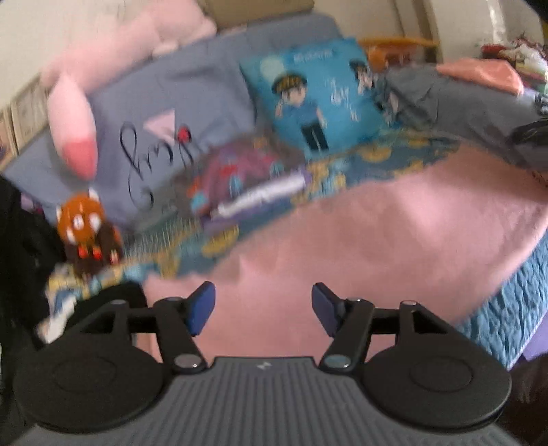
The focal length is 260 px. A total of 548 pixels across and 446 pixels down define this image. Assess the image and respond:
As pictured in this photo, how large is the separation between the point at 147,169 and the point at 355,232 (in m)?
0.60

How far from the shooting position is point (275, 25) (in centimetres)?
63.7

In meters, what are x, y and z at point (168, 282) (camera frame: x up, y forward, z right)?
(-0.091, 0.390, -0.154)

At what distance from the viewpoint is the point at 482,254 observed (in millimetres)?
279

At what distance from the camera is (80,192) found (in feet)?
2.14

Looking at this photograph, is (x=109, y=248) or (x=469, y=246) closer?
(x=469, y=246)

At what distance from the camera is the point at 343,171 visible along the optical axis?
1.897 feet

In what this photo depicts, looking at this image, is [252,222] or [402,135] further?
[402,135]

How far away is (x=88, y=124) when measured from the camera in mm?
530

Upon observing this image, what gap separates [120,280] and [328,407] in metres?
0.60

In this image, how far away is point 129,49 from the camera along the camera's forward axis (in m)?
0.56

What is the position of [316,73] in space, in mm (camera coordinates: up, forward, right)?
(434, 626, 151)

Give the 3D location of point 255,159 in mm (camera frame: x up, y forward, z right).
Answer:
(133, 499, -16)

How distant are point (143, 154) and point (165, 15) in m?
0.45

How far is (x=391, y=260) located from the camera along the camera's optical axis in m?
0.32

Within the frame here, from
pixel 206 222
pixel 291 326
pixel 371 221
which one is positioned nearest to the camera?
pixel 291 326

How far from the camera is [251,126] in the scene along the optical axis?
2.377ft

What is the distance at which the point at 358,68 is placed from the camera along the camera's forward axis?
2.116ft

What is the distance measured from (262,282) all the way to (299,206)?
183 mm

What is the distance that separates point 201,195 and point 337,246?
0.27 metres

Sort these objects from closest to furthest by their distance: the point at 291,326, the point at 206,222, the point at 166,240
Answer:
1. the point at 291,326
2. the point at 206,222
3. the point at 166,240

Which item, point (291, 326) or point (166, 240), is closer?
point (291, 326)

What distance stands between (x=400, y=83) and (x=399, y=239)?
1.862ft
